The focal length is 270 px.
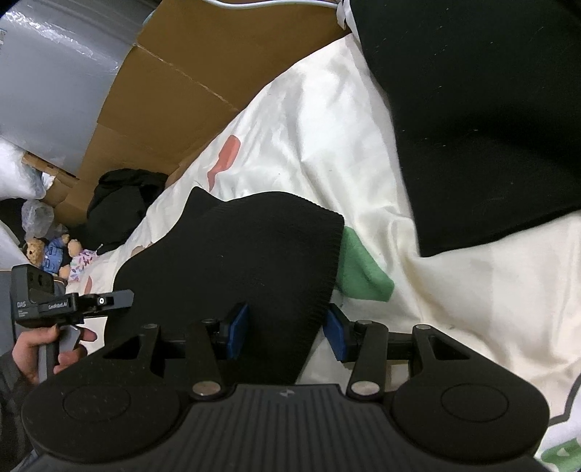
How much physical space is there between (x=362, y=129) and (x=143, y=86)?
38.1 cm

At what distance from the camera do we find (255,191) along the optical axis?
0.802 feet

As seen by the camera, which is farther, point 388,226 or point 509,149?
point 388,226

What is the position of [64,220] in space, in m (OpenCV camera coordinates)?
(-0.811, -0.094, 0.729)

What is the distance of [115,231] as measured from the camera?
0.553m

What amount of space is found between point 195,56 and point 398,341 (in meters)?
0.414

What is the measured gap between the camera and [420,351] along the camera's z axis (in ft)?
0.230

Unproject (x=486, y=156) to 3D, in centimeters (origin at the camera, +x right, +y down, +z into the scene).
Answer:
(8.6, -3.9, 9.0)

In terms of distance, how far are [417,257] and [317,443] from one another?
107 mm

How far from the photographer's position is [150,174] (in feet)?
1.863

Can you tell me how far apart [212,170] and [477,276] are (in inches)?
12.35

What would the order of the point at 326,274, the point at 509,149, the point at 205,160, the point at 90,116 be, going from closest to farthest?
the point at 509,149, the point at 326,274, the point at 205,160, the point at 90,116

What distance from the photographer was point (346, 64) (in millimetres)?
215

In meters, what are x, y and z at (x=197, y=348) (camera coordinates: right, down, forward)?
(-0.028, 0.032, 0.076)

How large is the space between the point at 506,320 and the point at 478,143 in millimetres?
80

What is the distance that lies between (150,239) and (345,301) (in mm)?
372

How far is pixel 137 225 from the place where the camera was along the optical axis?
0.527 m

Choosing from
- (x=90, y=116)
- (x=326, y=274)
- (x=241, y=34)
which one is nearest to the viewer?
(x=326, y=274)

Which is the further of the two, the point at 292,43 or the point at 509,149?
the point at 292,43

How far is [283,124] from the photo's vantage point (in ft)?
0.821

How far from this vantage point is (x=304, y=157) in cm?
20.2

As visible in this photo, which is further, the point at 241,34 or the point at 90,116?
the point at 90,116

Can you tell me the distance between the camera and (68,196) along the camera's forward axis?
0.621 m
